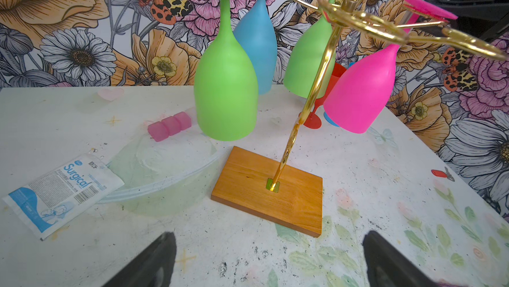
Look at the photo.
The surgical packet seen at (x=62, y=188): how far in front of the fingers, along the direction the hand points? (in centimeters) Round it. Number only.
18
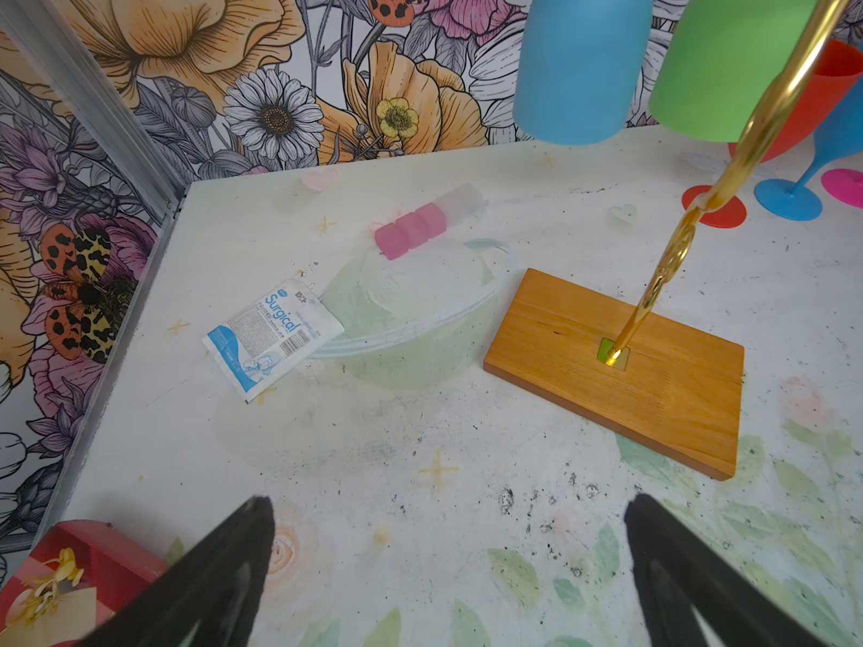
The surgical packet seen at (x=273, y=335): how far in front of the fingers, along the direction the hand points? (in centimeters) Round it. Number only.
27
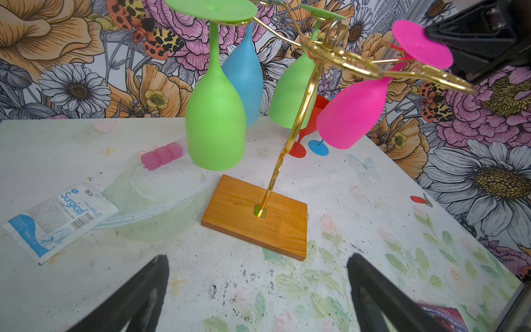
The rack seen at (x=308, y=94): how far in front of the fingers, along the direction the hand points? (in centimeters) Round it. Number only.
18
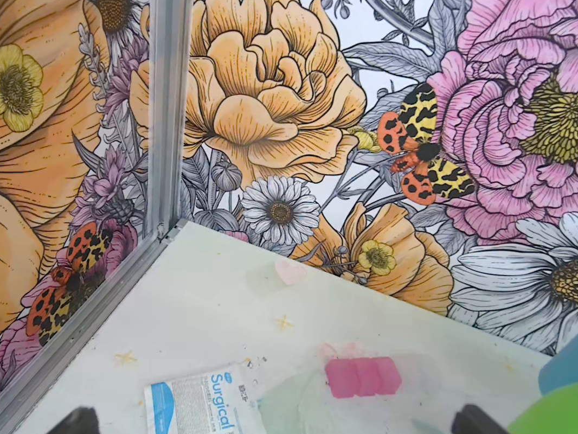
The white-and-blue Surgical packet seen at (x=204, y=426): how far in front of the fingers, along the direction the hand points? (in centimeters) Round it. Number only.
18
